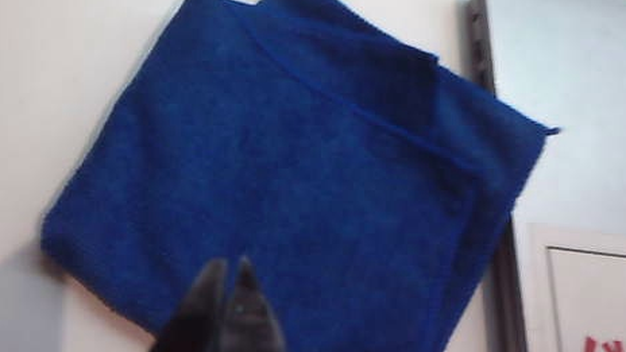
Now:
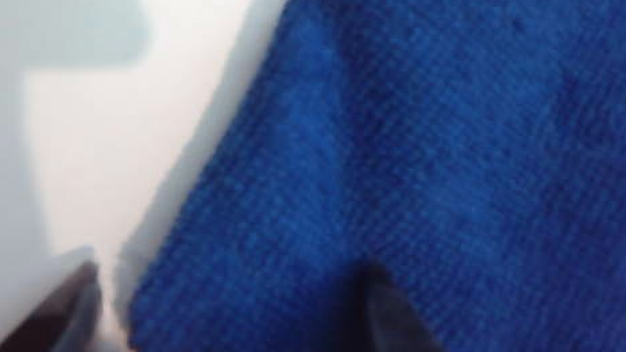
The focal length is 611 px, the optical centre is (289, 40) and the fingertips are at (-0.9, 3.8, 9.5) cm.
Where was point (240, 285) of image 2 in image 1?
[88, 213]
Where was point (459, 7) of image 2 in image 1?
[187, 94]
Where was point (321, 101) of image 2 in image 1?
[127, 136]
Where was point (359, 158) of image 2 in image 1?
[146, 159]
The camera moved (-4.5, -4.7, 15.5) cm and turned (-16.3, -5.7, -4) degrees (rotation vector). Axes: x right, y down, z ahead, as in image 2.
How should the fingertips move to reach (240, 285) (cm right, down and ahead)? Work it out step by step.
In image 1: (88, 213)
Lens distortion: small
Corrected for the turn = (88, 213) rotated by (16.3, 5.7, 4) degrees = (154, 21)
Shift in y = 21 - 285 = -264 px
Pixels from centre = 21 - 40 = -19 px
Depth = (focal length · move down - pixels from centre · move ahead) / shift = (611 · (-4.7) - (-19) · 15.5) / (-264) = (-2871.7 - (-294.5)) / (-264) = -2577.2 / (-264) = 9.8 cm
Right of the camera = (x - centre x) · depth / focal length = (240 - 289) · 9.8 / 611 = -0.8 cm
Down from the camera = (y - centre y) · depth / focal length = (285 - 40) · 9.8 / 611 = 3.9 cm
Offset = (right, down, depth) - fingertips = (-0.8, 3.9, 9.8) - (-0.9, 3.8, 9.5) = (0.1, 0.1, 0.3) cm
Between the fingers? yes
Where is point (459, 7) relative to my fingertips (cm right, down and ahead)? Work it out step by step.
In image 1: (187, 94)
Lens distortion: small
Corrected for the turn = (187, 94) rotated by (16.3, 5.7, 4) degrees = (250, -86)
Shift in x = 250 - 459 = -209 px
Pixels from centre = 250 - 289 = -39 px
Depth = (focal length · move right - pixels from centre · move ahead) / shift = (611 · (-4.5) - (-39) · 15.5) / (-209) = (-2749.5 - (-604.5)) / (-209) = -2145 / (-209) = 10.3 cm
Right of the camera = (x - centre x) · depth / focal length = (459 - 289) · 10.3 / 611 = 2.9 cm
Down from the camera = (y - centre y) · depth / focal length = (7 - 40) · 10.3 / 611 = -0.6 cm
Offset = (right, down, depth) - fingertips = (2.9, -0.6, 10.3) - (-0.9, 3.8, 9.5) = (3.8, -4.4, 0.8) cm
Between the fingers? no
